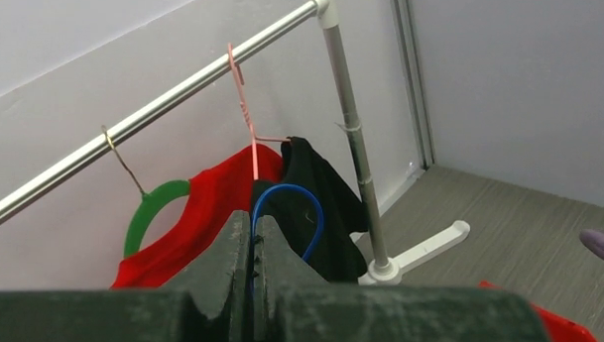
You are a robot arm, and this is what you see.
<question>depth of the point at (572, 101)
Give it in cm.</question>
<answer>About 79.0 cm.</answer>
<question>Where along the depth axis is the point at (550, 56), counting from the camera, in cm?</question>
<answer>About 77.0 cm.</answer>
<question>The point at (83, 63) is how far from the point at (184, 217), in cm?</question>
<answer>About 25.7 cm.</answer>
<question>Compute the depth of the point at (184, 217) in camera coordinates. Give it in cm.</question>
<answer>About 44.1 cm.</answer>
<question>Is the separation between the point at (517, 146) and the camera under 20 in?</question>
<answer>Nope.</answer>
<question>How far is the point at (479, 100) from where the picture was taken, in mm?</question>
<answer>About 912 mm.</answer>
